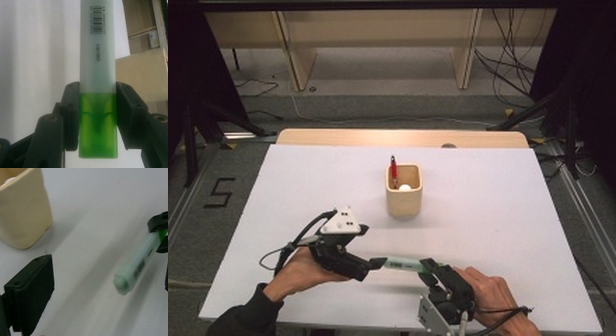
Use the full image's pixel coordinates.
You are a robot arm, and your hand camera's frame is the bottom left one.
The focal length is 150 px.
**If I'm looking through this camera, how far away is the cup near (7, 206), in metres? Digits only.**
0.17

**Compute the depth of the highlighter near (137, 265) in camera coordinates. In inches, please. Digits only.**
6

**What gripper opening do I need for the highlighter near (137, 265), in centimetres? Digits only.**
2

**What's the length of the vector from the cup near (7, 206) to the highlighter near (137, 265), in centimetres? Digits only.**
16

